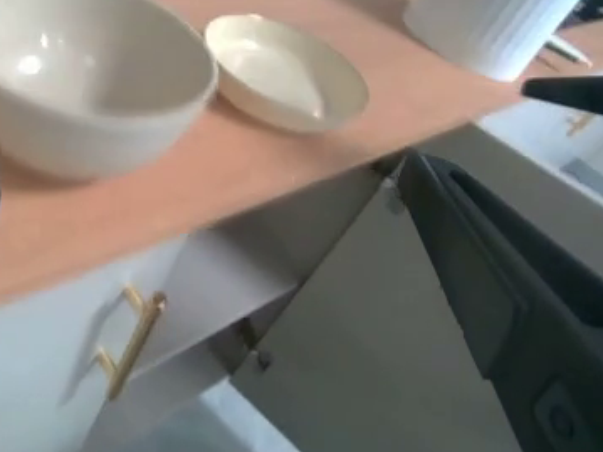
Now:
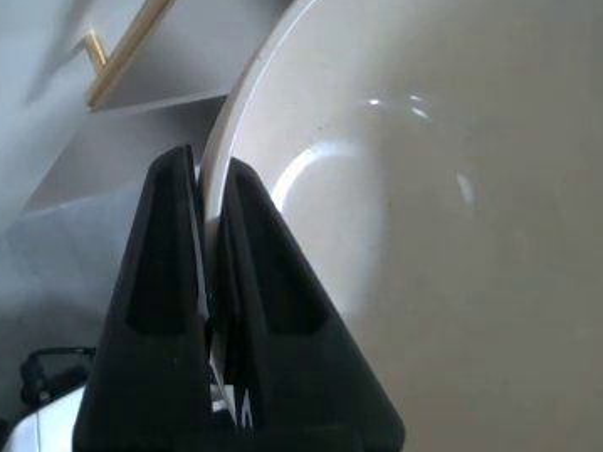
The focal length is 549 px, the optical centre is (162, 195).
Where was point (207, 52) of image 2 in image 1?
[186, 303]
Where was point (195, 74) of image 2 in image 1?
[181, 324]
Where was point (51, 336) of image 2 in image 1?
out of view
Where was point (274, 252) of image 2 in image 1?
on the gripper
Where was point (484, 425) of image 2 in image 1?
out of view
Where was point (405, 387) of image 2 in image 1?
out of view
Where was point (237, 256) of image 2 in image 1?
on the gripper
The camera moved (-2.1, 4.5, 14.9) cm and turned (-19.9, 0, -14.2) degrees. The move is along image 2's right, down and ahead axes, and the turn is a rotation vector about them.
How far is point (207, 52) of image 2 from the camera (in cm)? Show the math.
Same point in image 1: (186, 303)
Lens distortion: small
Without the rotation = (186, 303) rotated by (19.9, 0, 14.2) degrees = (182, 115)
Parallax in y = 115 - 52 = 63 px
Pixels from centre = 115 - 195 = -80 px
Depth = (focal length * move down - pixels from centre * move ahead) / parallax = (549 * 4.5 - (-80) * 14.9) / 63 = (2470.5 - (-1192)) / 63 = 3662.5 / 63 = 58.1 cm
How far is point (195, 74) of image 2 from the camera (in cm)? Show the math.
Same point in image 1: (181, 324)
Lens distortion: small
Without the rotation = (181, 324) rotated by (19.9, 0, 14.2) degrees = (172, 133)
Parallax in y = 133 - 74 = 59 px
Pixels from centre = 133 - 195 = -62 px
Depth = (focal length * move down - pixels from centre * move ahead) / parallax = (549 * 4.5 - (-62) * 14.9) / 59 = (2470.5 - (-923.8)) / 59 = 3394.3 / 59 = 57.5 cm
